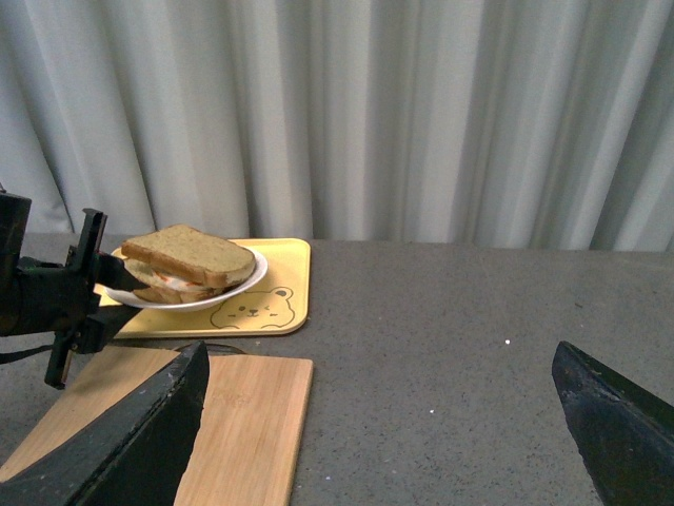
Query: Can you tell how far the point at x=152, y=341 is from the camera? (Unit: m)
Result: 0.501 m
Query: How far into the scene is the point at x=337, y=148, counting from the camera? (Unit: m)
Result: 0.675 m
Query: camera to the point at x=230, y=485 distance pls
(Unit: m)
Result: 0.329 m
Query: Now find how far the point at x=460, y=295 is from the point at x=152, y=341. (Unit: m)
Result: 0.404 m
